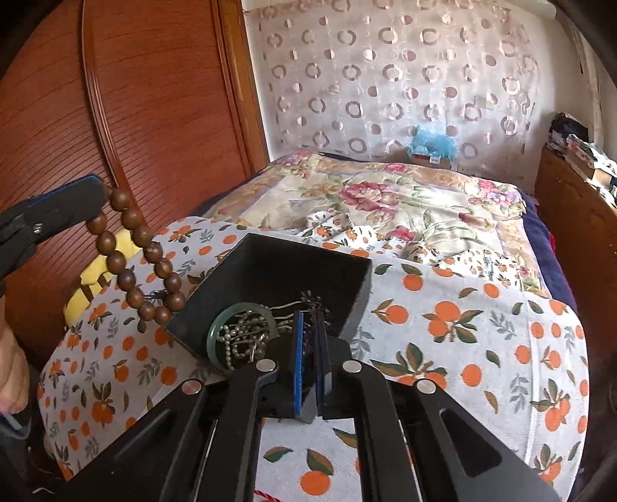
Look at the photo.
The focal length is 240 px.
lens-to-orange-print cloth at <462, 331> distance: 17.8 centimeters
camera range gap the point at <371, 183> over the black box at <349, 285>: 85.0 centimeters
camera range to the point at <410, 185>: 100.0 centimeters
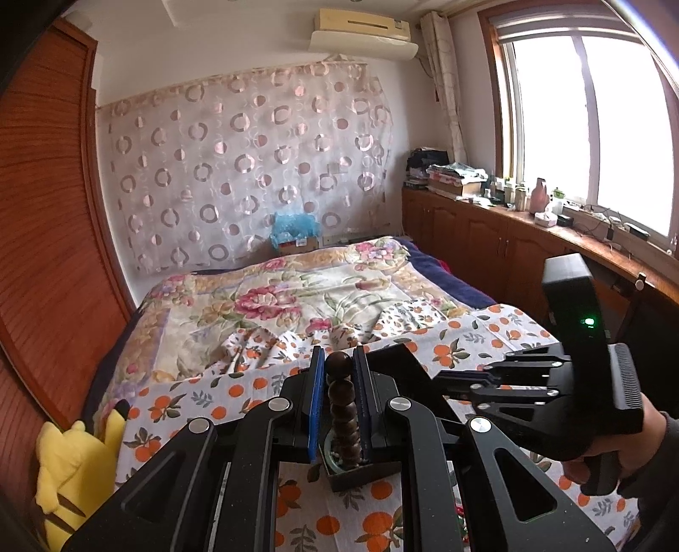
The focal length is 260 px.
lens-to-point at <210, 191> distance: 165.8 centimeters
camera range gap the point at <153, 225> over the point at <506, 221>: 38.0 centimeters
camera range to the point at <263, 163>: 171.7 centimeters
